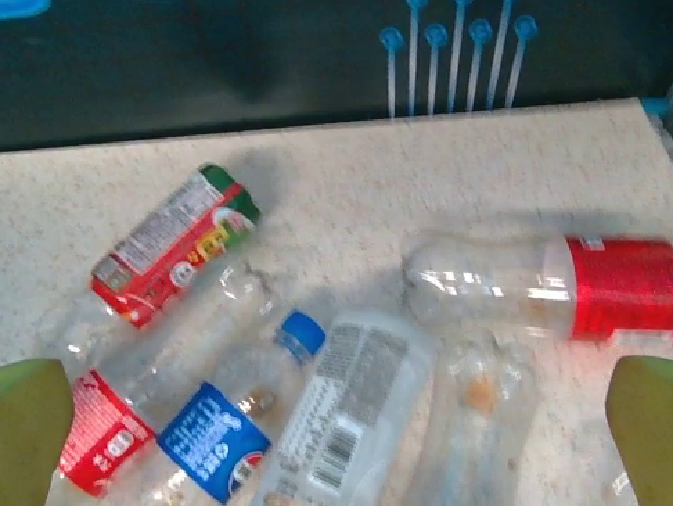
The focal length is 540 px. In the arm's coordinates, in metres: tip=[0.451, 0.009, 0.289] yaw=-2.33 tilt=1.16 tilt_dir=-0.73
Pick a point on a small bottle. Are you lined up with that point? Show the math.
Small bottle: pixel (597, 289)
Where the gripper would land, going straight down: below the picture
Offset right in the picture: about 0.143 m
Offset up in the picture: about 0.125 m
Picture right, in the arm's axes = (cos(yaw), sin(yaw)) = (cos(-2.33), sin(-2.33)) = (-0.688, -0.725)
Picture up, in the arm's axes = (-sin(yaw), cos(yaw)) = (0.725, -0.688)
Move = offset right * picture right + offset up * picture up = 0.143 * (-0.688, -0.725) + 0.125 * (0.725, -0.688) = (-0.008, -0.190) m
Target = tip + move = (0.451, 0.009) + (-0.008, -0.190) = (0.443, -0.181) m
Distance to move = sqrt((-0.008)^2 + (-0.190)^2) = 0.190 m
Lined up (within 0.02 m)? 0.190 >= 0.02, so no
